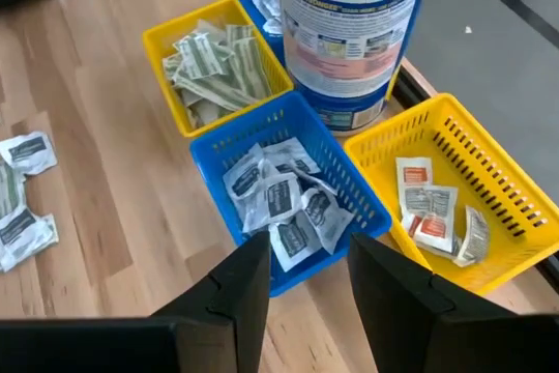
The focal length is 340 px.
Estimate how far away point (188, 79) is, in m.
0.319
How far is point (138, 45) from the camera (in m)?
0.433
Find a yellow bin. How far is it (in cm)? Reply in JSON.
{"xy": [435, 131], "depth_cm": 32.6}
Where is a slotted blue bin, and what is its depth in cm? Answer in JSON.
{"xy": [283, 119], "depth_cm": 32.9}
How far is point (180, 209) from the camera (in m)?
0.336
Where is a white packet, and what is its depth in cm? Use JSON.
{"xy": [25, 150], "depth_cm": 37.3}
